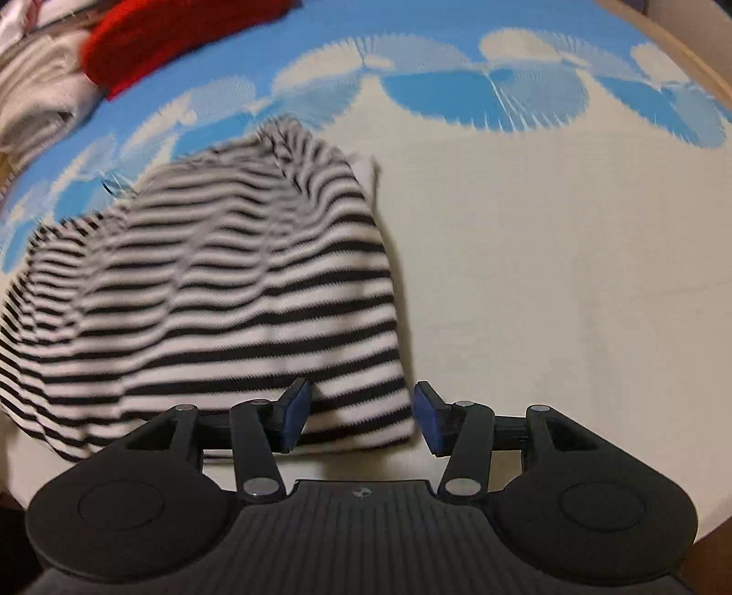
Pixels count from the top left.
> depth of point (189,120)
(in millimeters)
419 millimeters
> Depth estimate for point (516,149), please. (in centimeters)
26.7 centimeters
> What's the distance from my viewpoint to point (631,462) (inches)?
2.1 inches
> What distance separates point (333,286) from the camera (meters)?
0.181 meters
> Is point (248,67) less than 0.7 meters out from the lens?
yes
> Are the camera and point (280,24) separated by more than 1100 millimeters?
no
